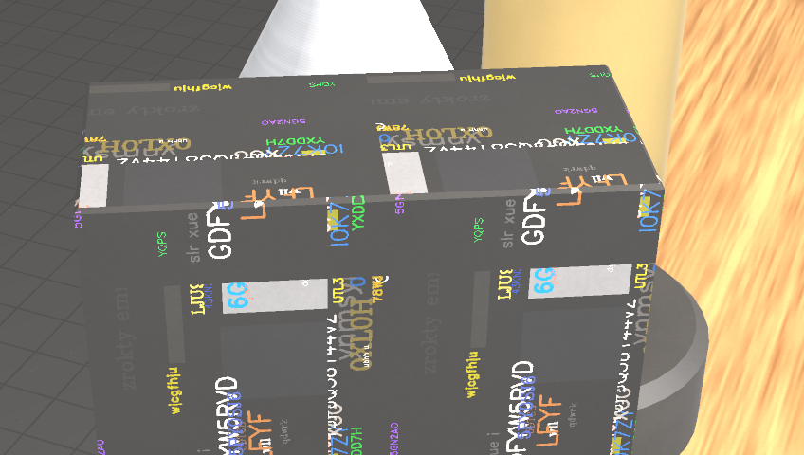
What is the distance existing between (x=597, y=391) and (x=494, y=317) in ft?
0.09

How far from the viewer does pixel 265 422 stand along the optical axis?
292mm

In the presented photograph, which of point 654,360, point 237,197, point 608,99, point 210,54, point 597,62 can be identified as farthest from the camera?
point 210,54

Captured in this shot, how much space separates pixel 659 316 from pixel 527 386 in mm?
183

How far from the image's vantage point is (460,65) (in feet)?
6.94

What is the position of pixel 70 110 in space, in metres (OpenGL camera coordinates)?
(-0.398, 0.141, -1.998)

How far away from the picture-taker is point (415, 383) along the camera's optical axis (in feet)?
0.95

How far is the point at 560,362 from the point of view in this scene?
29.2 centimetres

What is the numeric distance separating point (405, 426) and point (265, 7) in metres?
1.99

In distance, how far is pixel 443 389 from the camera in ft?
0.96

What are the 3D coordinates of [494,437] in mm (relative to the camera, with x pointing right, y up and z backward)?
(17, -38, -300)

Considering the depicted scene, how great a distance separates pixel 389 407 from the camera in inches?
11.54

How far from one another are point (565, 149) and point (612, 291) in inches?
1.01

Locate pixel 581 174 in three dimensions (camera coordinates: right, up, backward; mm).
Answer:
(30, 9, -276)

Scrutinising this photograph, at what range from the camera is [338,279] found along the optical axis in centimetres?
27.7

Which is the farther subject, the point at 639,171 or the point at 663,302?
the point at 663,302

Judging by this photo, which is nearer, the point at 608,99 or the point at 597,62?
the point at 608,99

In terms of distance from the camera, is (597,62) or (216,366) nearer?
(216,366)

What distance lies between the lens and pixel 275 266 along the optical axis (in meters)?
0.27

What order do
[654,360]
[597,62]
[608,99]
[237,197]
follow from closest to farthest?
[237,197] → [608,99] → [597,62] → [654,360]

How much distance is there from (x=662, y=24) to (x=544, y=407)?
13.8 centimetres

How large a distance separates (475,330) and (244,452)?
0.155ft

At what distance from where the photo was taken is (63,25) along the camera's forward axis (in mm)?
2189
